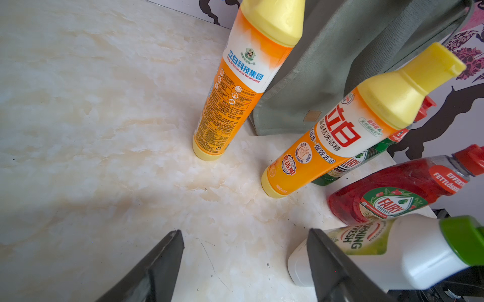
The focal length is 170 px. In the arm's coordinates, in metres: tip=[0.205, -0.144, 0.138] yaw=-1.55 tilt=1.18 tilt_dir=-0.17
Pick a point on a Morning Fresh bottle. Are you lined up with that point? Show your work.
Morning Fresh bottle: pixel (408, 251)
Where the gripper would land if lowered straight down: (195, 263)
Offset right in the picture ≈ 0.136 m
Offset up in the picture ≈ 0.000 m
Picture right, in the arm's axes = (cos(yaw), sin(yaw)) = (cos(-1.55), sin(-1.55)) = (0.021, -1.000)
Picture up, in the arm's axes = (-sin(yaw), cos(yaw)) = (1.000, 0.021)
Move = offset right * picture right + offset up * picture up = 0.136 * (0.021, -1.000) + 0.000 * (1.000, 0.021) = (0.003, -0.136) m
Target = tip + move = (0.205, -0.144) + (0.003, -0.136) = (0.208, -0.280) m
Length of the move = sqrt(0.003^2 + (-0.136)^2) = 0.136 m
Lined up (within 0.02 m)? 0.136 >= 0.02, so no
